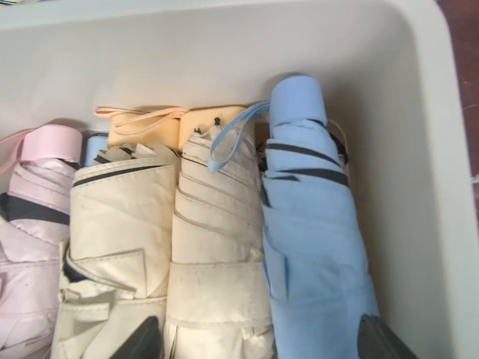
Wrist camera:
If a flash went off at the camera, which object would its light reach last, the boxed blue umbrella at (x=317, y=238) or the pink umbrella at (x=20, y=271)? the pink umbrella
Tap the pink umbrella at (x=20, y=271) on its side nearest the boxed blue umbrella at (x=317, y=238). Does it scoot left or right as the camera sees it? left
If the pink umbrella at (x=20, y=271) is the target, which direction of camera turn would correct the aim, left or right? left
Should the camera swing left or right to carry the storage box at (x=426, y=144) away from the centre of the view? left
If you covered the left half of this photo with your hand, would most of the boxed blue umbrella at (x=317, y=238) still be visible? yes
